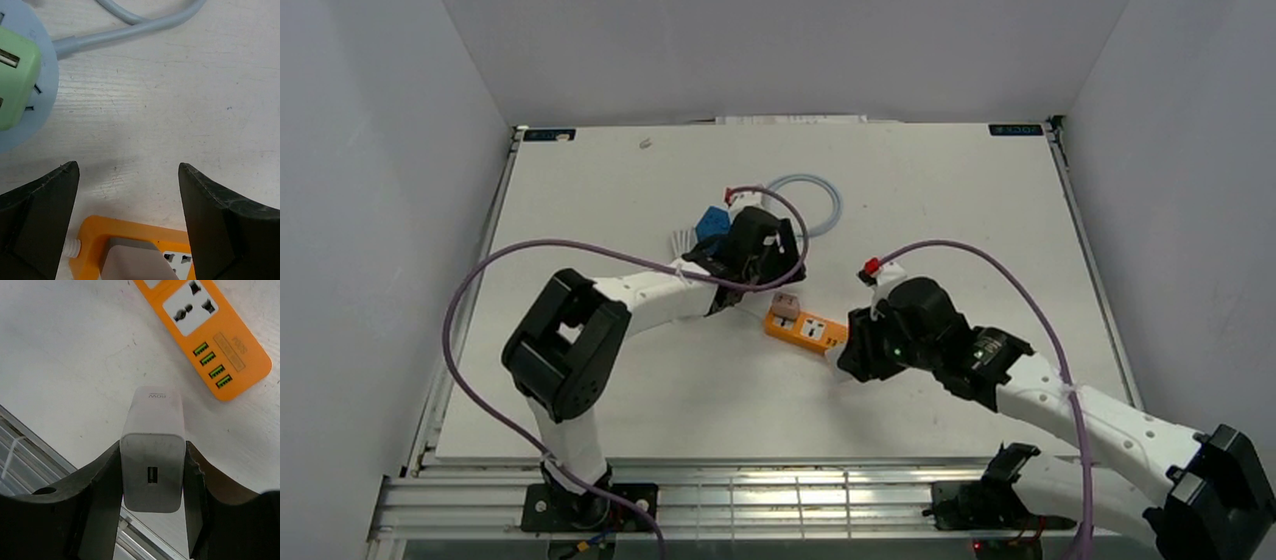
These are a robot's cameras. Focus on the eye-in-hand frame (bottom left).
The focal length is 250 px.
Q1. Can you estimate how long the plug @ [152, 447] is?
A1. about 7.6 cm

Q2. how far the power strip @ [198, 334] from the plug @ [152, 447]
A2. about 11.3 cm

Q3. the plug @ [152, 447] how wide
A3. about 3.2 cm

